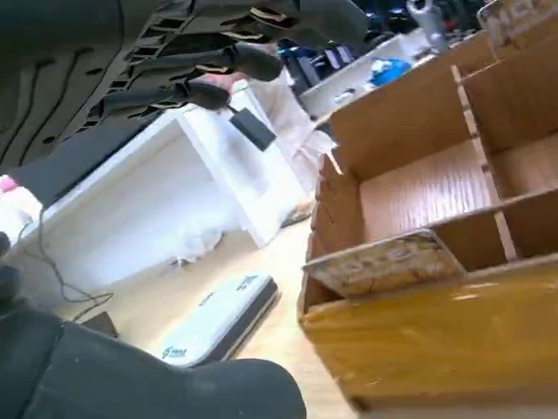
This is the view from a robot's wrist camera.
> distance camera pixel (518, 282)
Around 14 cm.
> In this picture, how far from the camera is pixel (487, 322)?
Around 15 cm.
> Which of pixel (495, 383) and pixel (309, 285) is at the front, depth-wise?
Pixel (495, 383).
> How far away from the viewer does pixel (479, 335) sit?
Around 15 cm.
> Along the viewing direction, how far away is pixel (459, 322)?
Around 15 cm.
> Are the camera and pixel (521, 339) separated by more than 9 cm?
Yes.
